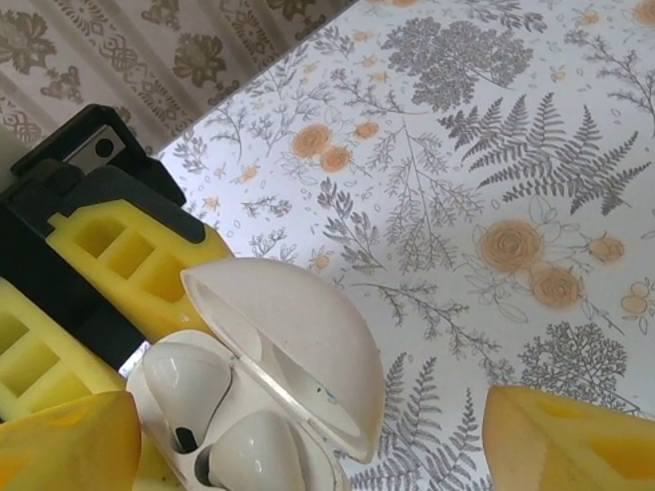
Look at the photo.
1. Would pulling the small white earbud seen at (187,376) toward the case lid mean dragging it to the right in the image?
yes
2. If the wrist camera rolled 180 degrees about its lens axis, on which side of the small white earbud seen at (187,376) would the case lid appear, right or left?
left
